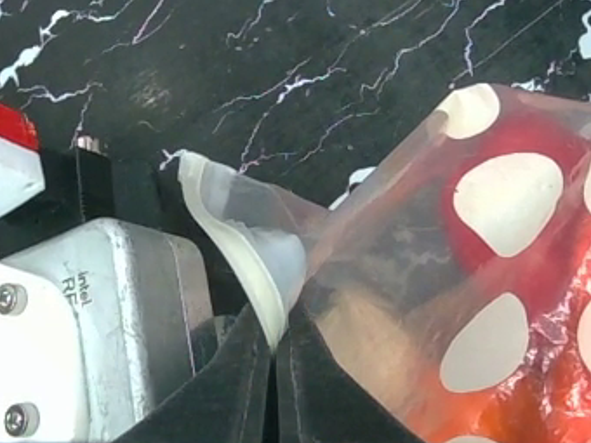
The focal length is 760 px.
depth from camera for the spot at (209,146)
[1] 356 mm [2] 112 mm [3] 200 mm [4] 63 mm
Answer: 1
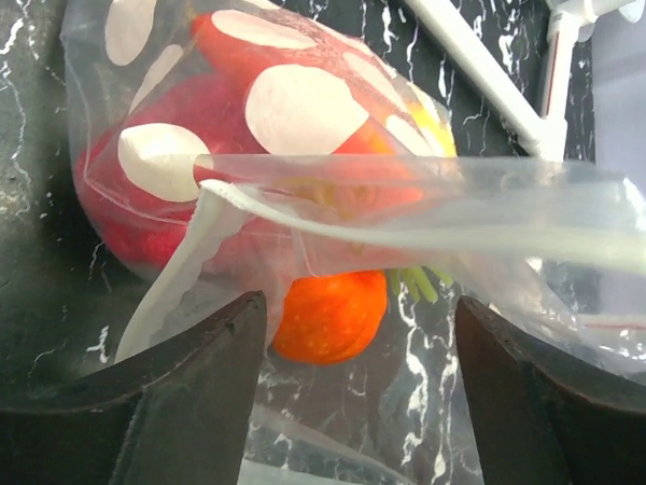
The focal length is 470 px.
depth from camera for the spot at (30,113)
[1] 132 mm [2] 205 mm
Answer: 2
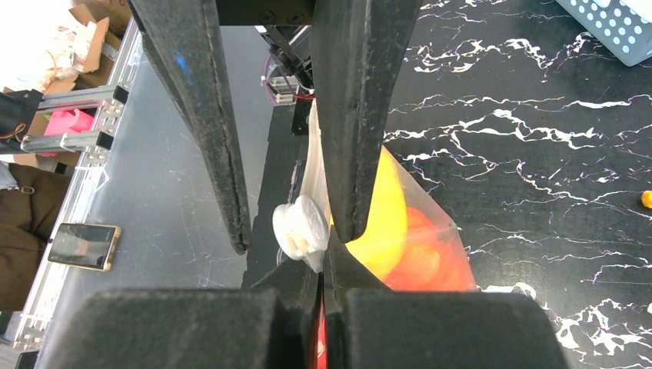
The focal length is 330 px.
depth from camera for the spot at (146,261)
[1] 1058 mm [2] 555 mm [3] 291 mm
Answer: 2
